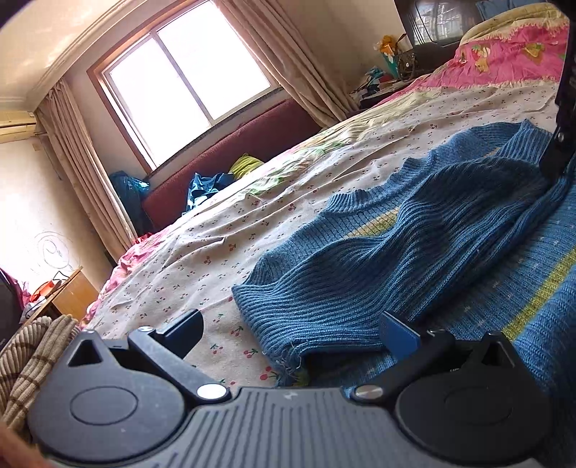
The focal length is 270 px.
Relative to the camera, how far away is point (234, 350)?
209 mm

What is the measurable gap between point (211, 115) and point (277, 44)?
86.7 cm

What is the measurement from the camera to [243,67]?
6.554 ft

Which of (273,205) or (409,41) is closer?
(273,205)

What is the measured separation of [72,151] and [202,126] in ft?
4.302

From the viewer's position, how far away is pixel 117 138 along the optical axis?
197.4cm

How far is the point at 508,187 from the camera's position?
0.491ft

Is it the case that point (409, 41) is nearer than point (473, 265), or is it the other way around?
point (473, 265)

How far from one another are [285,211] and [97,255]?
233.7 cm

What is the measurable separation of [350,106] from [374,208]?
1893mm

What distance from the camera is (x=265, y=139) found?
202.0 centimetres

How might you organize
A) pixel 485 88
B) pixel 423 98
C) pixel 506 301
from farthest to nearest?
pixel 423 98, pixel 485 88, pixel 506 301

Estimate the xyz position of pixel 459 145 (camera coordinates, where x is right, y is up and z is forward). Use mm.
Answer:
(196, 121, 248)

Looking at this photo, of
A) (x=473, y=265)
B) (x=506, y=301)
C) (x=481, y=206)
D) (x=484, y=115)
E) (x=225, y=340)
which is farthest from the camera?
(x=484, y=115)

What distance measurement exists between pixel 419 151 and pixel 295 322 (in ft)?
1.144

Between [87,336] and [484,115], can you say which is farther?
[484,115]

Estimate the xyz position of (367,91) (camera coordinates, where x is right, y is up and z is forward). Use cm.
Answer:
(57.5, 117.8, 167.9)

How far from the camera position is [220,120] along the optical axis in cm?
209.8

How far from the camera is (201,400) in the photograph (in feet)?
0.187

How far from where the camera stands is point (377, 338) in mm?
140

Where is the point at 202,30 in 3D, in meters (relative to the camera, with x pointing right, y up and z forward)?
(-0.815, 2.055, 1.778)

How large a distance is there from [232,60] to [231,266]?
2.406 m

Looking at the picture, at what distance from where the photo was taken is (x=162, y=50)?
180.8 centimetres
